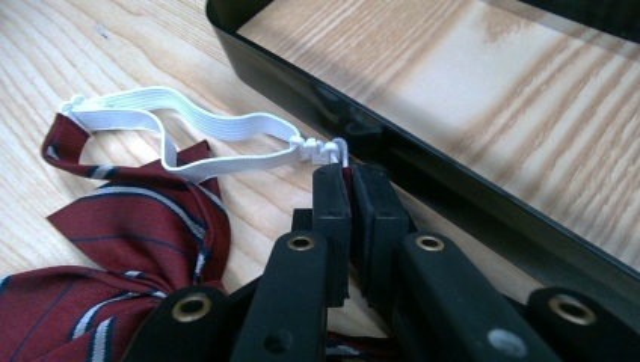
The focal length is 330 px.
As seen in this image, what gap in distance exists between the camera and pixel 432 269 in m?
0.06

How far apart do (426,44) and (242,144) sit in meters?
0.08

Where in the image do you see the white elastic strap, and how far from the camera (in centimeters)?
(189, 125), 13.8 centimeters

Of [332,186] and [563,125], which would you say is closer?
[332,186]

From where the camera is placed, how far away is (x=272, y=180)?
0.12 meters

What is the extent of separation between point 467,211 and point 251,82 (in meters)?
0.10

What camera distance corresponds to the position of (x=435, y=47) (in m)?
0.13

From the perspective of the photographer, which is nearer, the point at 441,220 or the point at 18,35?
the point at 441,220

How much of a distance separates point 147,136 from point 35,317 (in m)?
0.07

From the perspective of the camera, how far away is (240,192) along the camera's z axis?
122mm

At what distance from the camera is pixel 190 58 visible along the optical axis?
0.16 meters

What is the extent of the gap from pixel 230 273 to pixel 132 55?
0.12 metres

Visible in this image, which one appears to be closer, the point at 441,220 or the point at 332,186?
the point at 332,186

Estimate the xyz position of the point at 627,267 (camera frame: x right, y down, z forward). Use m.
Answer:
(0.065, 0.018, 0.069)

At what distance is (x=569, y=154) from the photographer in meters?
0.10

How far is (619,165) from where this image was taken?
100 millimetres

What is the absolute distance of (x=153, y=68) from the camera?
0.16m

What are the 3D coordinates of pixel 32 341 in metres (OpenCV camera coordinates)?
(-0.088, 0.049, 0.100)
